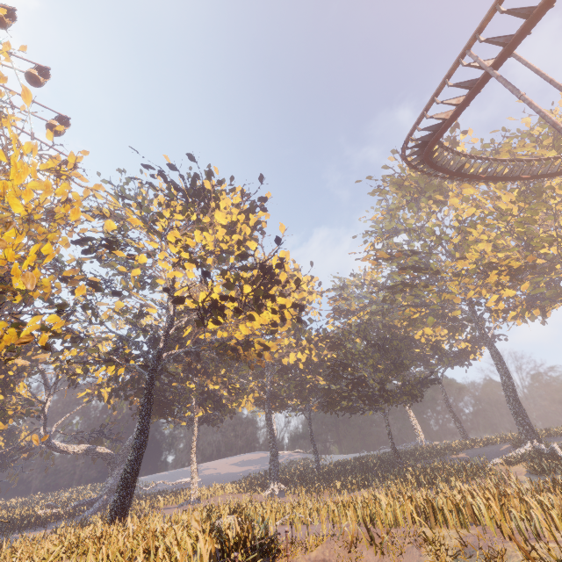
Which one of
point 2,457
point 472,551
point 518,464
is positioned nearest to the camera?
point 472,551

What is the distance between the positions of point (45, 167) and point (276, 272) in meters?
16.0

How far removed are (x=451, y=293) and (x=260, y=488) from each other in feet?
115

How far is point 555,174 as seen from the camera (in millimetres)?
23531

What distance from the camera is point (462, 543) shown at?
9.63 meters

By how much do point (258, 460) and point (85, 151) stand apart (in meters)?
88.5

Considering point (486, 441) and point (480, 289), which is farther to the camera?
point (486, 441)

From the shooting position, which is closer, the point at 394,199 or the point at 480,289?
the point at 480,289

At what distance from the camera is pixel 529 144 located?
27625 millimetres

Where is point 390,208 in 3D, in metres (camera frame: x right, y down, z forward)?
(16.45, -10.90, 42.28)

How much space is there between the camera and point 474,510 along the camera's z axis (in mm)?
11938

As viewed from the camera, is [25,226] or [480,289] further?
[480,289]

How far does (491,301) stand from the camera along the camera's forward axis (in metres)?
31.7

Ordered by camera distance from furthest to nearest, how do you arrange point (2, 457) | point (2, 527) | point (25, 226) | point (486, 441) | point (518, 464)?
point (2, 457) → point (486, 441) → point (2, 527) → point (518, 464) → point (25, 226)

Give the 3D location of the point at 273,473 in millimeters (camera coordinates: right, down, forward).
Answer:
(-1022, 26387, 38469)

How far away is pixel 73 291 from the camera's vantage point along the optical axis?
17984mm

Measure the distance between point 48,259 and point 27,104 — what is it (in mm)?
4562

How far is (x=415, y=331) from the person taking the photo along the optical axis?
48906 mm

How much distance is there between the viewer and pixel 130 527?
1323 cm

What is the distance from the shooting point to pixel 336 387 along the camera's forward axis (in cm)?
3825

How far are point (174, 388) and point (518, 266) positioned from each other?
41625 millimetres

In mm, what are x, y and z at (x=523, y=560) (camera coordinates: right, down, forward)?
(6848, 7889, 7926)

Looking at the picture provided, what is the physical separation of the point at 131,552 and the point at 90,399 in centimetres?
4590
